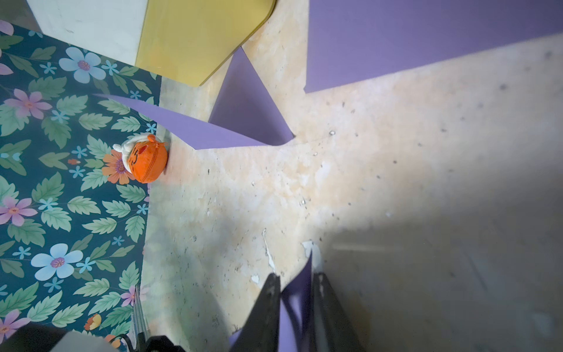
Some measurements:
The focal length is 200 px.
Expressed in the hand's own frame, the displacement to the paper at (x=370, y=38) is 3.8 cm right, 9.9 cm up and 4.9 cm forward.
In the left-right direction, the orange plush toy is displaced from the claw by 30.1 cm left.
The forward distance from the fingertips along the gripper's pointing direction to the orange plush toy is 31.0 cm.
